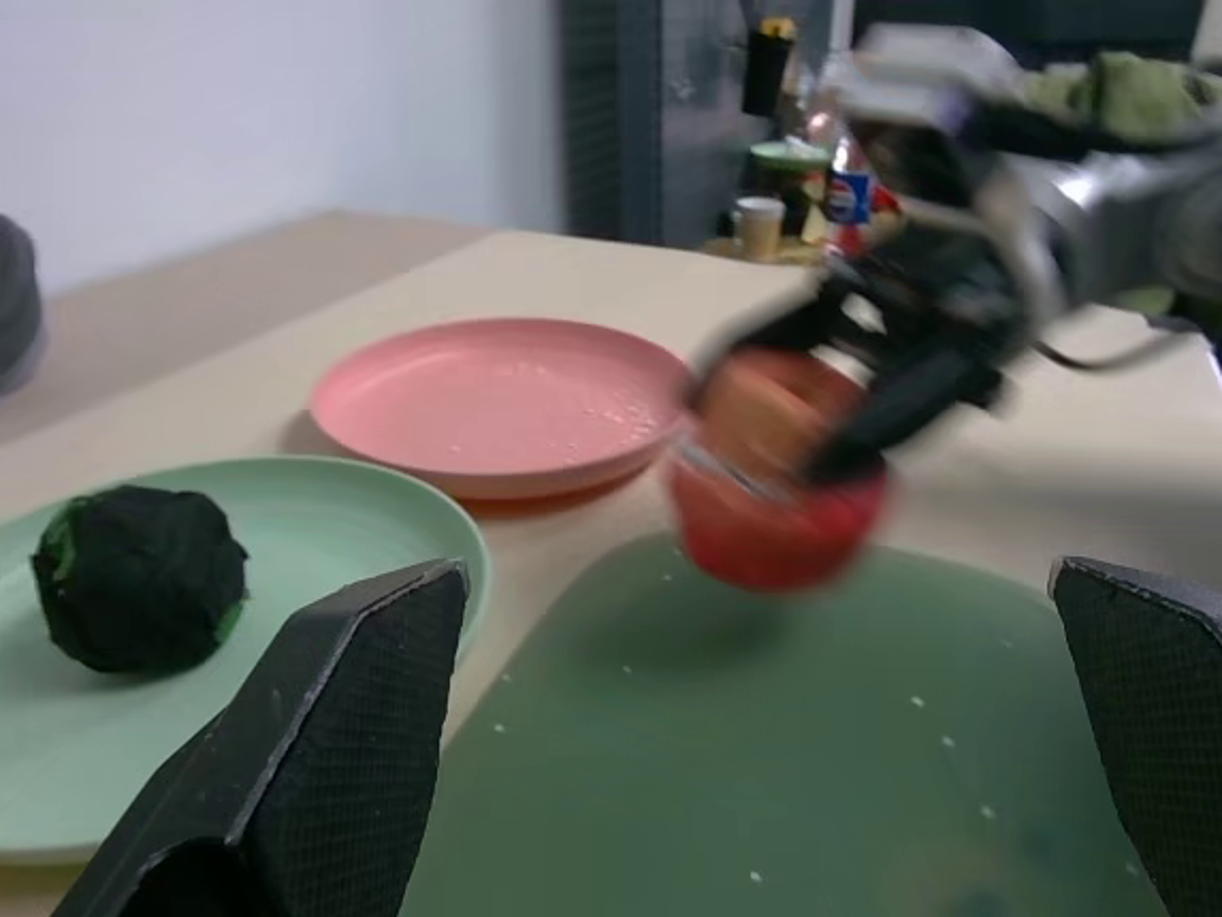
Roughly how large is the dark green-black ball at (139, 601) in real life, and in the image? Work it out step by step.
Actual size ≈ 5.9 cm
Opposite edges: (139, 487), (139, 670)
Apparent size = 670 − 487 = 183 px
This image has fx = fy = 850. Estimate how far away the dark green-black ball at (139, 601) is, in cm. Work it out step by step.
Depth = focal length × actual size / apparent size = 850 × 5.9 / 183 = 27.4 cm
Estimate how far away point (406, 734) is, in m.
0.08
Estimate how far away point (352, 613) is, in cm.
7.4
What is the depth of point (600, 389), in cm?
47.5
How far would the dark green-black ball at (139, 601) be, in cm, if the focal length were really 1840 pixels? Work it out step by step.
Depth = focal length × actual size / apparent size = 1840 × 5.9 / 183 = 59.3 cm
